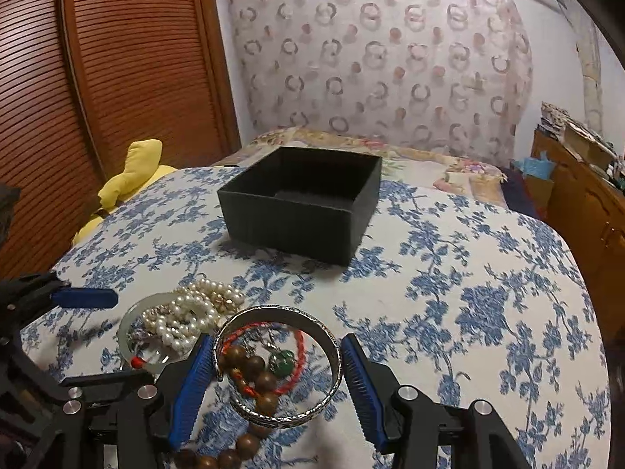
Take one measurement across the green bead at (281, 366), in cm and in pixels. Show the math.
Actual span ≈ 1.7 cm
Opposite edges: (281, 350), (281, 377)
Span in pixels = 377 − 350 = 27 px
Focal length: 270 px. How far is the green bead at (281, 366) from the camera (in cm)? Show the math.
Distance = focal length × actual span ÷ span in pixels = 270 × 1.7 ÷ 27 = 17.0 cm
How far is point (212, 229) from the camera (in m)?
0.299
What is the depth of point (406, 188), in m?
0.310
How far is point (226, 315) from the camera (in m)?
0.206
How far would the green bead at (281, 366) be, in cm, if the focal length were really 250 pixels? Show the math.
Distance = focal length × actual span ÷ span in pixels = 250 × 1.7 ÷ 27 = 15.7 cm
